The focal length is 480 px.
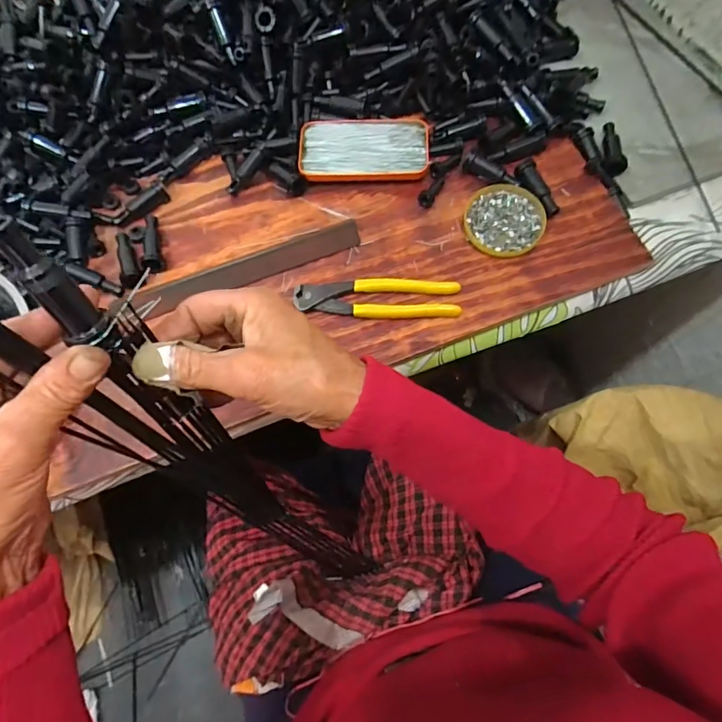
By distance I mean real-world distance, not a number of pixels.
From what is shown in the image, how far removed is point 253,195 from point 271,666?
513 mm

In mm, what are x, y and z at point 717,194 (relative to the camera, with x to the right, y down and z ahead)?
(399, -186, 535)

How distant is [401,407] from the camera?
0.263 m

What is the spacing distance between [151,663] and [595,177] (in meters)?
1.252

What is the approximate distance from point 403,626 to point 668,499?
437 mm

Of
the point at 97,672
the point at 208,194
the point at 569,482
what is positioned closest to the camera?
the point at 569,482

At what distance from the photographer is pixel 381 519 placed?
1.836ft

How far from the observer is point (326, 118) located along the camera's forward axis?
55.1cm

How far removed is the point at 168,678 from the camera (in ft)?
3.435

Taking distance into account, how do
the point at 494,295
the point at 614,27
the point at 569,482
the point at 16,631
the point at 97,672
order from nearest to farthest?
the point at 16,631 < the point at 569,482 < the point at 494,295 < the point at 614,27 < the point at 97,672

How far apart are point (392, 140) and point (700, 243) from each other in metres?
0.358

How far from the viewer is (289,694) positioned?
491mm

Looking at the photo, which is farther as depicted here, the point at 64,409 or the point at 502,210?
the point at 502,210

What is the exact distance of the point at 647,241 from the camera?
518mm

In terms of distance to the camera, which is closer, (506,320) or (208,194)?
(506,320)

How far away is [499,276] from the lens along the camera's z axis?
19.56 inches

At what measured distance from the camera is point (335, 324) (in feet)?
1.598

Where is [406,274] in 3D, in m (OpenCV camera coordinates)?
(0.048, -0.092, 0.507)

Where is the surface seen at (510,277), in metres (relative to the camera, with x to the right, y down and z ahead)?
(0.156, -0.087, 0.497)

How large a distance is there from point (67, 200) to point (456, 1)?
1.616ft

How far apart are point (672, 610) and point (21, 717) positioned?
1.116ft

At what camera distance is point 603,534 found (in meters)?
0.284

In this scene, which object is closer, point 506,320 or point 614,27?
point 506,320
